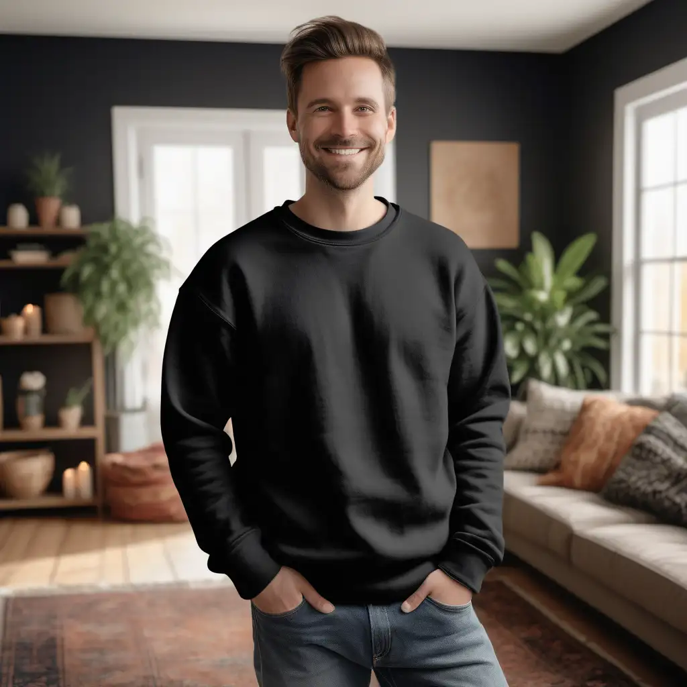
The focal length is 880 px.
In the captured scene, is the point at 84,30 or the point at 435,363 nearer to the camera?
the point at 435,363

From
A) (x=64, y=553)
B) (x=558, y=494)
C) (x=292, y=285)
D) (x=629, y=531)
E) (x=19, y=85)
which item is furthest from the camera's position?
(x=19, y=85)

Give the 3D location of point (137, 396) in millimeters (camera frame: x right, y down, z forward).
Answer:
(-1258, 326, 5355)

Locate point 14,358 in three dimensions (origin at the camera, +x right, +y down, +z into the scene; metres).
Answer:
(-1.98, 0.09, 5.27)

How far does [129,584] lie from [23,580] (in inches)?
19.5

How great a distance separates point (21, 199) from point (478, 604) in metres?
3.51

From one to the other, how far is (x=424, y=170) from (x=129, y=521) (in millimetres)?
2805

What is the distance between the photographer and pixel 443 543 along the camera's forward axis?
1322 mm

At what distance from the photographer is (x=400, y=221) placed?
1.33m

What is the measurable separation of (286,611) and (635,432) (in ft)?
8.95

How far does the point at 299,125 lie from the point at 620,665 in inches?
91.6

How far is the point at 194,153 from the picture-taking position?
5.43 meters

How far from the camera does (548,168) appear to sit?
5.75 meters

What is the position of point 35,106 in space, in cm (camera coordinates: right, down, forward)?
(-181, -140, 516)

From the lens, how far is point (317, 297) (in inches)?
49.1

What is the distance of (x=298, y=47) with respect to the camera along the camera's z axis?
1.27 meters

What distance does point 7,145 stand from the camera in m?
5.13

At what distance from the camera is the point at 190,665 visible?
2965mm

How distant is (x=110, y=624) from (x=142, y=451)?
185 centimetres

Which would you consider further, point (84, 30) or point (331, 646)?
point (84, 30)

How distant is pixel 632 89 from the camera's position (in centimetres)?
479

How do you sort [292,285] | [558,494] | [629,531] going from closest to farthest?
1. [292,285]
2. [629,531]
3. [558,494]

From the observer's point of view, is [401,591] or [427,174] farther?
[427,174]
